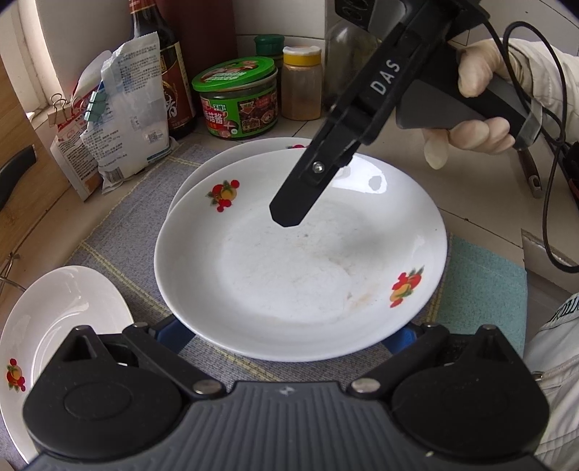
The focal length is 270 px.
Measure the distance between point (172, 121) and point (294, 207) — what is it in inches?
10.05

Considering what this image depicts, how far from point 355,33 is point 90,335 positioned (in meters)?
0.359

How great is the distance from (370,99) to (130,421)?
0.119 m

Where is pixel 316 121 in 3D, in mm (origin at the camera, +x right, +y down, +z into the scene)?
(40, -161, 328)

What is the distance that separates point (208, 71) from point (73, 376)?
34.6cm

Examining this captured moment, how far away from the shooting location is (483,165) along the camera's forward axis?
0.917ft

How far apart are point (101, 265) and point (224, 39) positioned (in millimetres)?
325

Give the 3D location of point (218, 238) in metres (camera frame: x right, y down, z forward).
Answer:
(-0.045, -0.003, 0.175)

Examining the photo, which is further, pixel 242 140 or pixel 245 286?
pixel 242 140

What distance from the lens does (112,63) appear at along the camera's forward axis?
185mm

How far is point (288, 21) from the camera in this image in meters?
0.275

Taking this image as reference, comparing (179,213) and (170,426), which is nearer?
(170,426)

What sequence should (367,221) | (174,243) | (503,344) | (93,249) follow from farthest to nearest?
1. (93,249)
2. (367,221)
3. (174,243)
4. (503,344)

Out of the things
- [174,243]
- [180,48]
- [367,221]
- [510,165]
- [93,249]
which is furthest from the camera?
[510,165]

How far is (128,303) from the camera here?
7.25 inches

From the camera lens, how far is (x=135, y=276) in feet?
0.649

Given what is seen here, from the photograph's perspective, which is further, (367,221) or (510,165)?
(510,165)

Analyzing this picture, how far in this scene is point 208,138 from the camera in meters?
0.312

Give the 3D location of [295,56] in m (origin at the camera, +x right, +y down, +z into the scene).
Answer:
(0.011, -0.219, 0.261)

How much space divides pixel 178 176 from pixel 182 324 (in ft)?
0.658

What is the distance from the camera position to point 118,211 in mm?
242

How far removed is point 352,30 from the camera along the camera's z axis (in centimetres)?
23.6

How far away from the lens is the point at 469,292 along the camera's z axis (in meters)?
0.179
